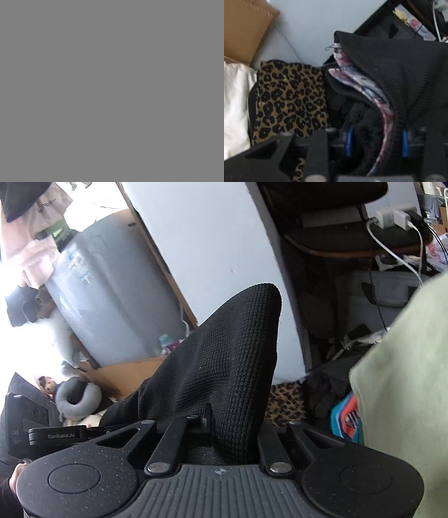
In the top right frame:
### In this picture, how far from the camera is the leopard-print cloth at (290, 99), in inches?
Close to 17.6 inches.

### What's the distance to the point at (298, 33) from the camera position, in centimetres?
47.4 centimetres.

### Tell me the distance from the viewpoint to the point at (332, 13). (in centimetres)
About 44.0 centimetres from the camera.

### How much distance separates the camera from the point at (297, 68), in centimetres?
Somewhere near 50.6 centimetres.

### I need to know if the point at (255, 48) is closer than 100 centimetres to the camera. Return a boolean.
true

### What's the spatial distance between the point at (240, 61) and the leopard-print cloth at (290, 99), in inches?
Roughly 7.3 inches.

